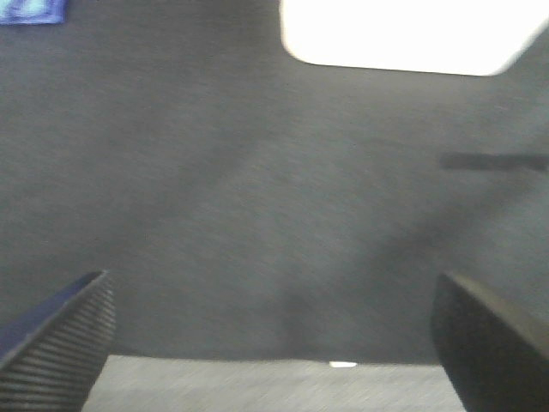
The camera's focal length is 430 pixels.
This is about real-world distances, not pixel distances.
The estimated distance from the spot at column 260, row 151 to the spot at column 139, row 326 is 7 in.
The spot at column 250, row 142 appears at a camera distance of 15 in.
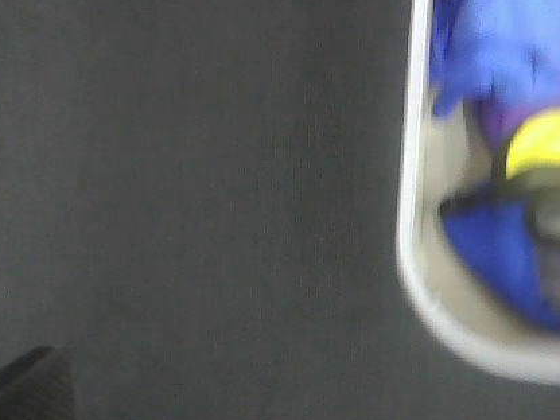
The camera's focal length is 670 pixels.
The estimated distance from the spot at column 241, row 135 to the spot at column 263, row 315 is 5 in.
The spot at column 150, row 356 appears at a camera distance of 18 in.
